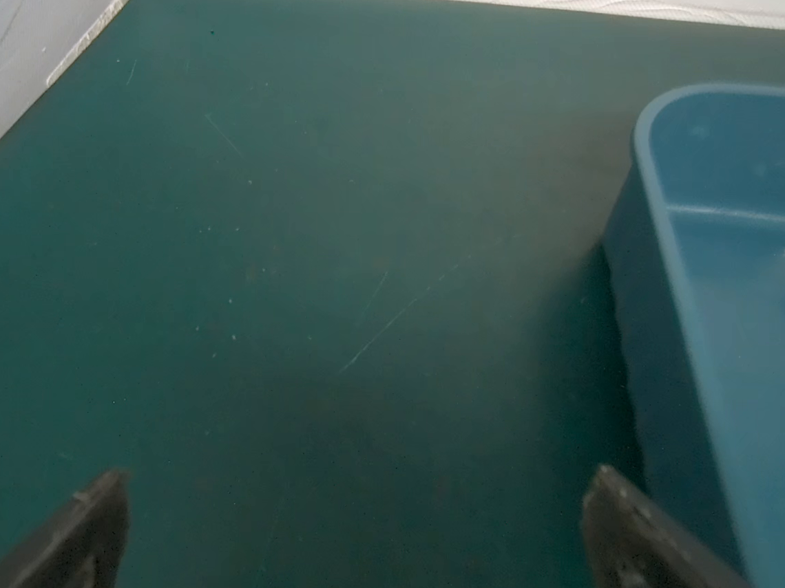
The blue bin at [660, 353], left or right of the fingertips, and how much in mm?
Roughly 105 mm to the right.
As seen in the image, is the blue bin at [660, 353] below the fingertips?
No.
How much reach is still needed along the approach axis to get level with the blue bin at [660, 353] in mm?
The blue bin at [660, 353]: 60 mm.
